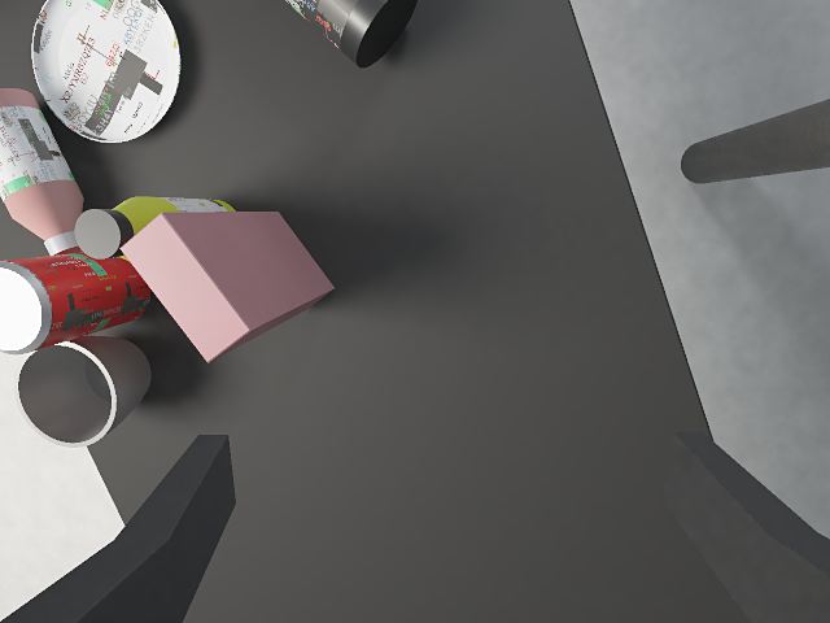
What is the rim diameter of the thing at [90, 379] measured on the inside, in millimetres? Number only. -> 83
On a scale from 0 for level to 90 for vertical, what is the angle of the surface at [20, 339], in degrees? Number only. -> 0
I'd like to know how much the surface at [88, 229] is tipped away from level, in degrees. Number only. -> 0
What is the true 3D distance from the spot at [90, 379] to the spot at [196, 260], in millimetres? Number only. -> 293
